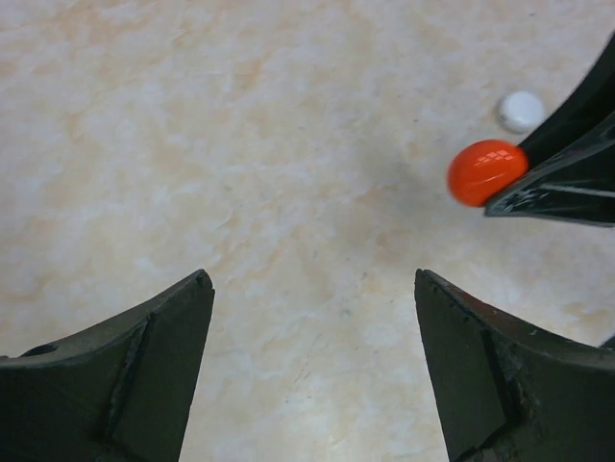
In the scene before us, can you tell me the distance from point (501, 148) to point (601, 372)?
0.202 m

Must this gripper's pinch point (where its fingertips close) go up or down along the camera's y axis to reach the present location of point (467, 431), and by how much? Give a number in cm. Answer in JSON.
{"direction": "down", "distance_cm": 3.4}

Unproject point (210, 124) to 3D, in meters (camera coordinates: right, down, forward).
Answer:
(-0.111, -0.117, 0.410)

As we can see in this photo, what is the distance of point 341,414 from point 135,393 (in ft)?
0.982

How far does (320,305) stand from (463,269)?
0.154 metres

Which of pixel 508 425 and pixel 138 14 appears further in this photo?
pixel 138 14

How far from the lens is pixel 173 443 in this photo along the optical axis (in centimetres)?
10.9

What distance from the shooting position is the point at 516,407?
0.076 metres

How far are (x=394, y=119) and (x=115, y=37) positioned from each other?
336mm

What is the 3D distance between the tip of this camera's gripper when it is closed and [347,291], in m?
0.232

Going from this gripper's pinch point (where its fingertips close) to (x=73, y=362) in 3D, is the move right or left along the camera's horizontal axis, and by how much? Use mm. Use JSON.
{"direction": "left", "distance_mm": 42}

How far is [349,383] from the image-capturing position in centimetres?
35.3

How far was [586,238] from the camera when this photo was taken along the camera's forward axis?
41.0cm

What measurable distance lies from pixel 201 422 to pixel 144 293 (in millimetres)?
130

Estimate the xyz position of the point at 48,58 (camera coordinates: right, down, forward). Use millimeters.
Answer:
(-296, -194, 416)

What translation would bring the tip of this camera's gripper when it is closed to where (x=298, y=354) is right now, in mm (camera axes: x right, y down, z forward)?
(-14, 97, 206)

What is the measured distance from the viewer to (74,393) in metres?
0.063

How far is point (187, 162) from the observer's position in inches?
15.62

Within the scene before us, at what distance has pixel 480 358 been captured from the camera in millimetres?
91

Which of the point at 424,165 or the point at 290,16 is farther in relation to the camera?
the point at 290,16

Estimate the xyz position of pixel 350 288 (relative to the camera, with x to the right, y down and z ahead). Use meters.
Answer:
(0.038, 0.056, 0.376)

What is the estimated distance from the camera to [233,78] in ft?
1.402

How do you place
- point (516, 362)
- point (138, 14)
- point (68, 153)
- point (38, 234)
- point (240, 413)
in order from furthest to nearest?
point (138, 14), point (68, 153), point (38, 234), point (240, 413), point (516, 362)

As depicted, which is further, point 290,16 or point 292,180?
point 290,16

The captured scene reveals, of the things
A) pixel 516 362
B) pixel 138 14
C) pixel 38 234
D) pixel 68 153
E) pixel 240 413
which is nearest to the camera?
pixel 516 362

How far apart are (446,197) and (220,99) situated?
27.3cm

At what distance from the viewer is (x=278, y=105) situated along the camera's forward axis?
42.2cm
